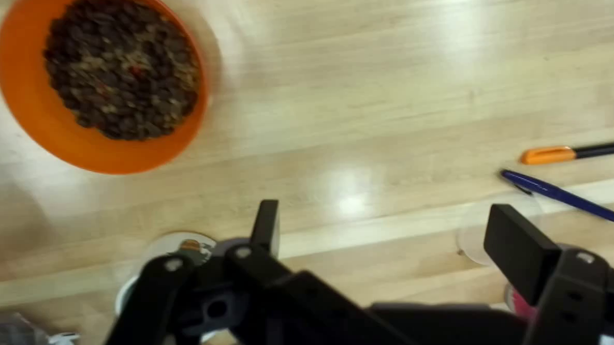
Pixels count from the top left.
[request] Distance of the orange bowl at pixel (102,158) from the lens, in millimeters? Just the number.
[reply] 266
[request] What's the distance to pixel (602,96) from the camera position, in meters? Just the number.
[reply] 0.309
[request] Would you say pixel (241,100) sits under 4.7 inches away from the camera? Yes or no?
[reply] No.
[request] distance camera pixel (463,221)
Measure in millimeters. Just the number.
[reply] 350
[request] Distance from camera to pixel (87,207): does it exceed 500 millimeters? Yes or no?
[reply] No.
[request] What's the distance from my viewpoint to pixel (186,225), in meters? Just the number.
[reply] 0.326
